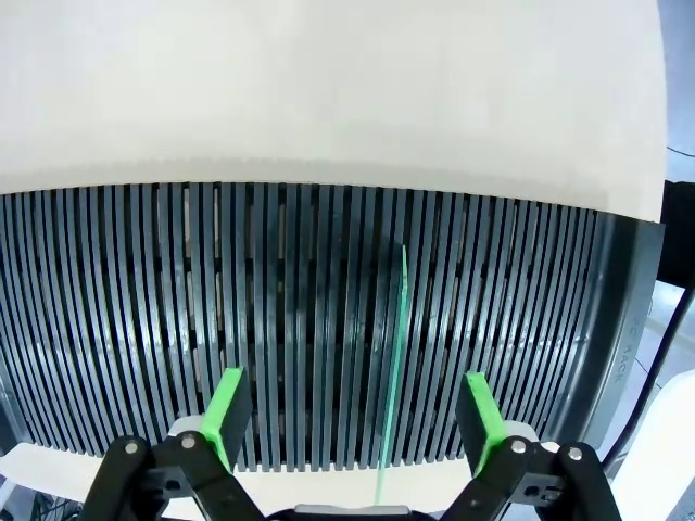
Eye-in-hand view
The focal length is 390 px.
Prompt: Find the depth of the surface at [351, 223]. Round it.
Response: Around 19 cm

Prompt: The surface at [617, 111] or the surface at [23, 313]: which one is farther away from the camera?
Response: The surface at [617, 111]

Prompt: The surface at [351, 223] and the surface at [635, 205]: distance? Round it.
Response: Around 23 cm

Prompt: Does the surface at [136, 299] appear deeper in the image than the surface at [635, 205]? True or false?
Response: False

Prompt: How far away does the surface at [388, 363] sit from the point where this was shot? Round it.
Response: Around 21 cm

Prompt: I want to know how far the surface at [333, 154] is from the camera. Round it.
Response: Around 20 cm

